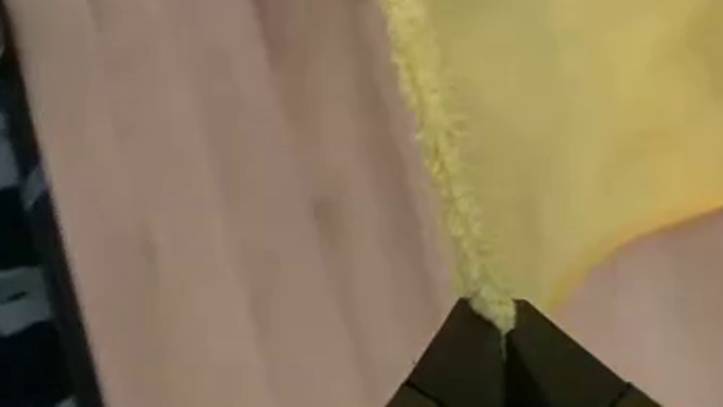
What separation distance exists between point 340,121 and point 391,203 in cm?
4.4

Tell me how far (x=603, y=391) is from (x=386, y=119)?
23.9 cm

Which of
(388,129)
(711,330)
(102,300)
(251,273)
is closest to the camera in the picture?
(711,330)

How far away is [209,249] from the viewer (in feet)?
1.132

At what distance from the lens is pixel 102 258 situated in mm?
373

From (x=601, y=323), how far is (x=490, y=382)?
0.213m

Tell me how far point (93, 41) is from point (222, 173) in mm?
104

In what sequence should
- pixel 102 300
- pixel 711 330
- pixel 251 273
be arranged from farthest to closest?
pixel 102 300 → pixel 251 273 → pixel 711 330

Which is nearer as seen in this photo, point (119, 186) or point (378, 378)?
point (378, 378)

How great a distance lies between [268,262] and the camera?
331mm

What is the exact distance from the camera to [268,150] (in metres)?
0.329

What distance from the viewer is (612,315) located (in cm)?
26.6

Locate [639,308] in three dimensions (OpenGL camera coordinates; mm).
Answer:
(111, -42, -262)

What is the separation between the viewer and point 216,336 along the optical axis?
345 millimetres

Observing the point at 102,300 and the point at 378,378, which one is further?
the point at 102,300

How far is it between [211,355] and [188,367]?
0.052ft

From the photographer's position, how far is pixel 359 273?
0.312 m

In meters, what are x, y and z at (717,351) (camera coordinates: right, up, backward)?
(0.138, -0.057, -0.250)

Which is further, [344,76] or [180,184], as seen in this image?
[180,184]

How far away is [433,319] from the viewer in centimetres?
29.8

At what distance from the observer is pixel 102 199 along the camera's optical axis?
14.64 inches

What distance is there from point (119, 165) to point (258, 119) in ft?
0.279

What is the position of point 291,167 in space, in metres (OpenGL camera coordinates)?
(-0.031, 0.017, -0.325)
